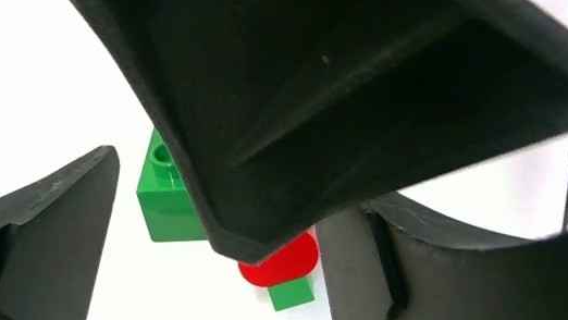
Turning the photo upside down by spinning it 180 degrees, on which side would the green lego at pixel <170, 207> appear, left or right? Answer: right
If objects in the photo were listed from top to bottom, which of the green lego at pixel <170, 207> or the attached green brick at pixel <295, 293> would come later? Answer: the attached green brick
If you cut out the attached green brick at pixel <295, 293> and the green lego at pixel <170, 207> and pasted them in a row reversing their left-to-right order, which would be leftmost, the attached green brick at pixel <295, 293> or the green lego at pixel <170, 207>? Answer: the attached green brick
